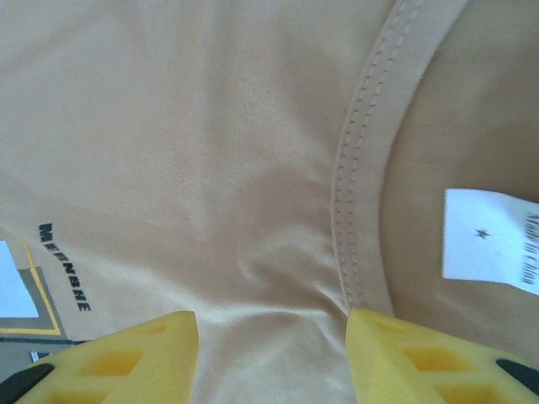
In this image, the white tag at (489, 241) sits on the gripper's right.
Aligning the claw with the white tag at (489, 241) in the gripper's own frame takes 5.8cm to the right and 2.5cm up.
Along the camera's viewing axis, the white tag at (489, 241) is 8.7cm out.
